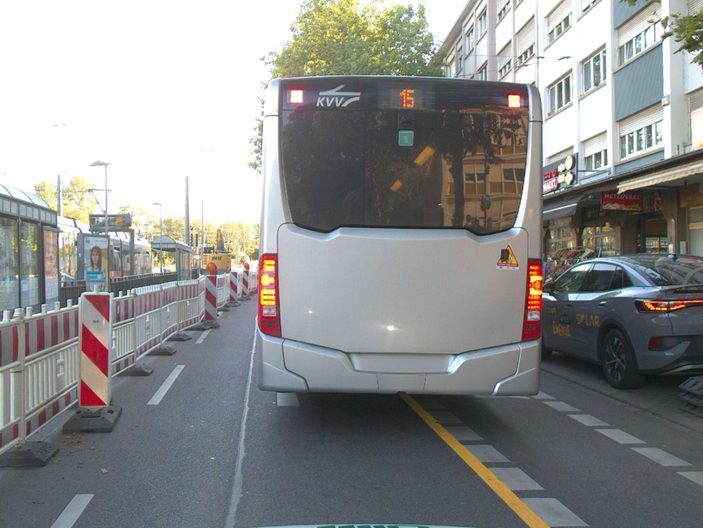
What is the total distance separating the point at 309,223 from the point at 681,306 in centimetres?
473

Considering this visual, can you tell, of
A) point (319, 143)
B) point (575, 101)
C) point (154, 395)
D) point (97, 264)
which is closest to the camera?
point (319, 143)

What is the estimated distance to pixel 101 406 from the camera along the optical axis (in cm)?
668

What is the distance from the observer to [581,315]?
9975 mm

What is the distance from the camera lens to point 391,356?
20.2 ft

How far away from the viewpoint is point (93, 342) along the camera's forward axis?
666 centimetres

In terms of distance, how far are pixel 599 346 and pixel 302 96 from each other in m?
5.56

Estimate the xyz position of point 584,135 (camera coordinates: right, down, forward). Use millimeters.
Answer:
(8463, -4446, 26071)

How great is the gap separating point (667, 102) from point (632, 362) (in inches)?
510

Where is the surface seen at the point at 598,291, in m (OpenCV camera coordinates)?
(3.35, 0.35, 9.77)

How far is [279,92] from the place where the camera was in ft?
19.9

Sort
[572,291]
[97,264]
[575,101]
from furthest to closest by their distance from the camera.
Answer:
[575,101] → [97,264] → [572,291]

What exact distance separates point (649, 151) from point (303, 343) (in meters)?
18.0

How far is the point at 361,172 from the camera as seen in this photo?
6035 mm

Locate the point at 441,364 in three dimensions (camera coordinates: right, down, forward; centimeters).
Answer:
(78, 82, 614)

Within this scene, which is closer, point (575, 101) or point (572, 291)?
point (572, 291)

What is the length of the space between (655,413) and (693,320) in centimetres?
124

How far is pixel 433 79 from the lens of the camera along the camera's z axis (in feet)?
20.1

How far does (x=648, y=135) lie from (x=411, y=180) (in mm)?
17479

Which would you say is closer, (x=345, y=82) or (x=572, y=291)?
(x=345, y=82)

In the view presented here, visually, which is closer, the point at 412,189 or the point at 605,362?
the point at 412,189

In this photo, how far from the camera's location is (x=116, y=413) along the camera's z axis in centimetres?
678

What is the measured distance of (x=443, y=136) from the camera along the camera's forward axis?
608 centimetres
